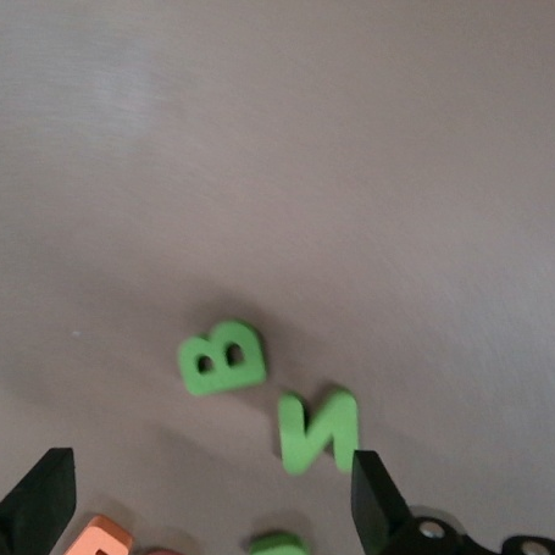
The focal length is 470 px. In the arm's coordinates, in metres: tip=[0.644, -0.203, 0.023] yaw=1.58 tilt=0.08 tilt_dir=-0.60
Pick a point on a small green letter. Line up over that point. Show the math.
Small green letter: pixel (221, 360)
Going straight down, the gripper lands at: (221, 438)
Error right in the picture: about 0.001 m
Error up in the picture: about 0.036 m
Picture right, in the arm's axes = (cos(yaw), sin(yaw)) = (cos(1.58), sin(1.58)) = (-0.009, 1.000)
Picture up, in the arm's axes = (-sin(yaw), cos(yaw)) = (-1.000, -0.009)
Move = error right * picture right + error up * picture up = 0.001 * (-0.009, 1.000) + 0.036 * (-1.000, -0.009) = (-0.036, 0.001) m
Goal = tip + move = (0.644, -0.203) + (-0.036, 0.001) = (0.608, -0.202) m
Distance to move = sqrt((-0.036)^2 + 0.001^2) = 0.036 m
Lined up to begin with (within 0.02 m)? 0.036 >= 0.02, so no
